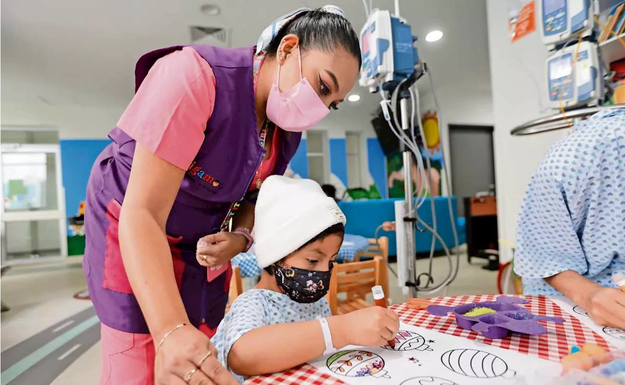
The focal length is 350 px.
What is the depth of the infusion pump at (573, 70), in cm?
127.6
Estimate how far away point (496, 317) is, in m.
0.649
